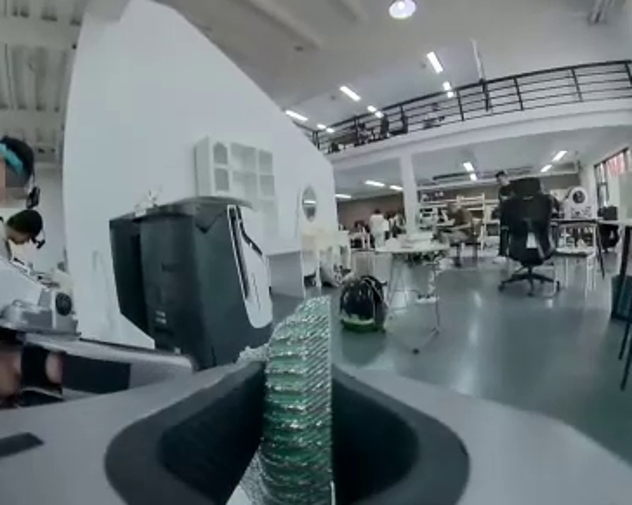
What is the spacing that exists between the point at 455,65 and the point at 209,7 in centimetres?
615.0

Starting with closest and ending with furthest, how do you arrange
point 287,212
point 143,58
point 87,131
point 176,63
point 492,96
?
point 87,131, point 143,58, point 176,63, point 287,212, point 492,96

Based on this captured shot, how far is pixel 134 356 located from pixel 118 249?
183.2 centimetres

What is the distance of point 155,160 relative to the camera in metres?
2.029

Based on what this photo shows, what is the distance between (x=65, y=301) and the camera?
151mm

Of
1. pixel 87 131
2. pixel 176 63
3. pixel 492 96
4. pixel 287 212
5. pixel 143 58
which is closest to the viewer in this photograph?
pixel 87 131

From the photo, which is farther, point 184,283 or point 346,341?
point 346,341

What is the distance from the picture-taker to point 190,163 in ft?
7.886

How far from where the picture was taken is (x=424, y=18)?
4.414 metres

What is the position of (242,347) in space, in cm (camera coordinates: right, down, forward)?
(-41.4, 55.1, 142.4)

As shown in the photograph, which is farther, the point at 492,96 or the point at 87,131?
the point at 492,96

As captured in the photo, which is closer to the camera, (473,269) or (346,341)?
(346,341)

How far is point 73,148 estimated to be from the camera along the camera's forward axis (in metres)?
1.005

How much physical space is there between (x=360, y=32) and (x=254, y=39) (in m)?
2.559

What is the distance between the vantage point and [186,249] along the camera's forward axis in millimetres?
1204

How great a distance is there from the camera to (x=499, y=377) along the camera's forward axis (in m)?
1.205

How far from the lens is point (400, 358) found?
1.570 m

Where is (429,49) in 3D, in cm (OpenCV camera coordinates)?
(267.7, -453.5, 475.5)

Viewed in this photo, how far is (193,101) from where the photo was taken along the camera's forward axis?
236.7cm

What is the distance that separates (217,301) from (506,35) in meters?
7.261

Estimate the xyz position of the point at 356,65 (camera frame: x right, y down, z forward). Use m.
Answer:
(1.072, -4.548, 5.483)

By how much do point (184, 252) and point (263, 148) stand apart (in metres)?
2.323

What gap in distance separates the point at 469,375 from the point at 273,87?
25.322ft
